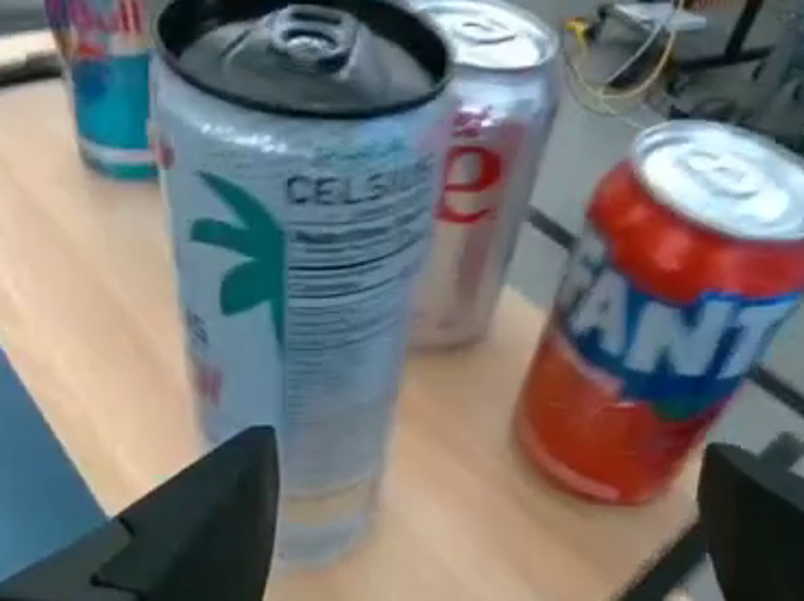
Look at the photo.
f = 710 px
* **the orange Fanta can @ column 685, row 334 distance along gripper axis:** 8 cm
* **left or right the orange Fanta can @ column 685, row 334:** Right
